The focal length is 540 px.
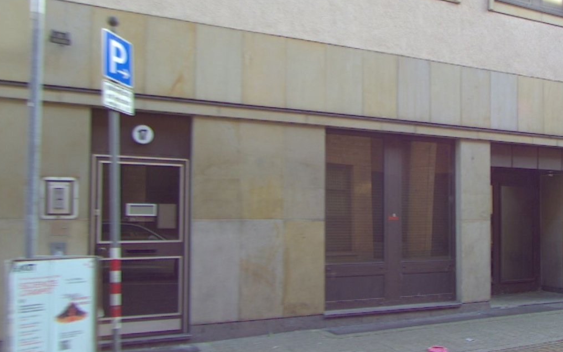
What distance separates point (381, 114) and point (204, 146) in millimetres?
2696

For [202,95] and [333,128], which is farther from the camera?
[333,128]

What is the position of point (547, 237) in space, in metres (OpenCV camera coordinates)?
(5.36, 1.17, 10.39)

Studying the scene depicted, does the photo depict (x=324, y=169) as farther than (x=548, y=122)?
No

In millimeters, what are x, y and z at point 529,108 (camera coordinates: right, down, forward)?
(4331, -1137, 9112)

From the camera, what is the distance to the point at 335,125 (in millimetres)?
7937

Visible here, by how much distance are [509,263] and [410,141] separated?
4.38m

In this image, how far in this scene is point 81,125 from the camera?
6.71 metres

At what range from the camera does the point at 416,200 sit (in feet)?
29.0

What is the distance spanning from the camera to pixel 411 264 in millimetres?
8222

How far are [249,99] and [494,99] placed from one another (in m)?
4.24

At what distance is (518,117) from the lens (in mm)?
9029

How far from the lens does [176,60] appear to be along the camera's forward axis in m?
7.13

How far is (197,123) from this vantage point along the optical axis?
718 cm

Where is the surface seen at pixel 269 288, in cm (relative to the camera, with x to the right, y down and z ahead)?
(-15, 146, 735)

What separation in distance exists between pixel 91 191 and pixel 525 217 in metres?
8.48

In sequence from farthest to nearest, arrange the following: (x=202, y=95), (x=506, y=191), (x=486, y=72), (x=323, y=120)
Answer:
1. (x=506, y=191)
2. (x=486, y=72)
3. (x=323, y=120)
4. (x=202, y=95)

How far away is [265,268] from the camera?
24.0 ft

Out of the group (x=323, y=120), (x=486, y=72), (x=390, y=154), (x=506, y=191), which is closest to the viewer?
(x=323, y=120)

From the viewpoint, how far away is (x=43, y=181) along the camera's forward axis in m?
6.53

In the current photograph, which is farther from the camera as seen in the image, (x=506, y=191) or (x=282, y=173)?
(x=506, y=191)

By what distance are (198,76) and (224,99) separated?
0.42 meters

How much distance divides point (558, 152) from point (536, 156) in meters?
0.55
